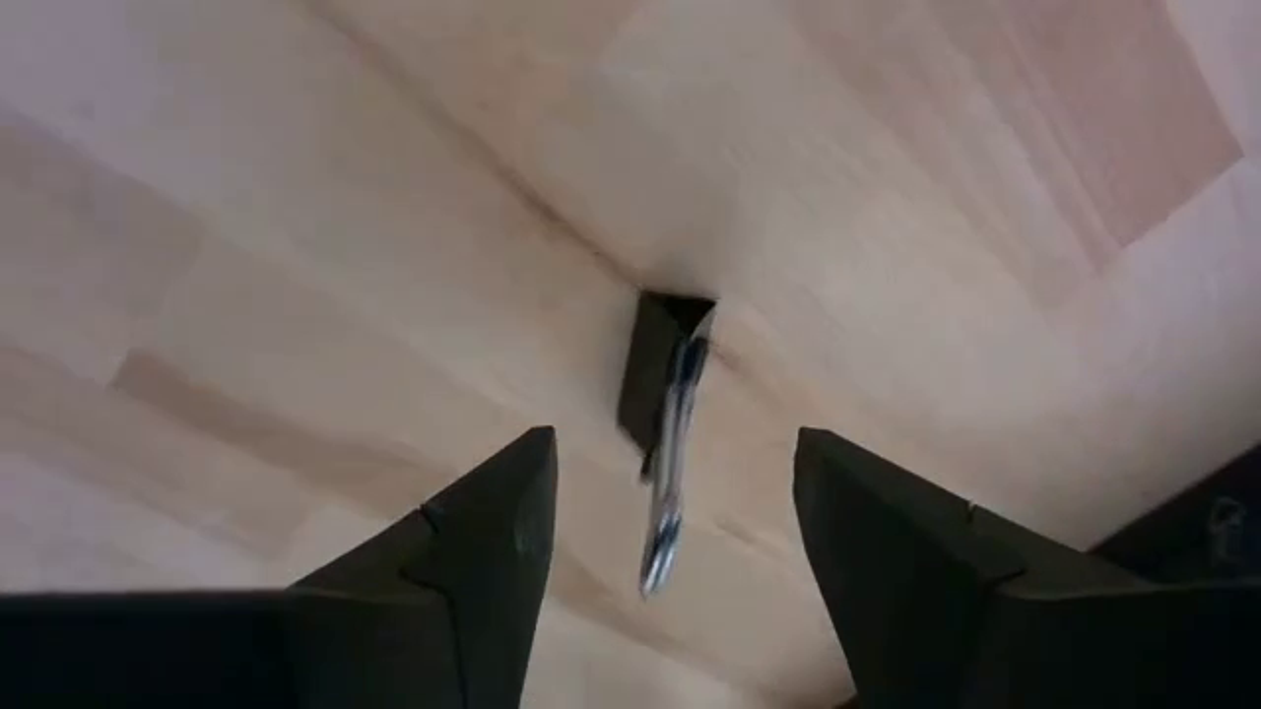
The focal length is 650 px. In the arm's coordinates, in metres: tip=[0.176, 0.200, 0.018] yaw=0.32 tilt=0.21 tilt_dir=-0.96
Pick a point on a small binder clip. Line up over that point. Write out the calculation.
Small binder clip: pixel (663, 426)
Where the gripper would land: (672, 376)
Error right in the image ≈ -0.002 m
Error up in the image ≈ -0.012 m
Image right, in the arm's axes = (cos(yaw), sin(yaw)) = (cos(0.32), sin(0.32)) = (0.949, 0.315)
Image up, in the arm's axes = (-sin(yaw), cos(yaw)) = (-0.315, 0.949)
Move = error right × image right + error up × image up = -0.002 × (0.949, 0.315) + (-0.012) × (-0.315, 0.949) = (0.002, -0.012) m
Target = tip + move = (0.176, 0.200) + (0.002, -0.012) = (0.178, 0.188) m
Length of the move = √(0.002² + (-0.012)²) = 0.012 m
Already lined up (within 0.02 m)? 0.012 < 0.02, so yes
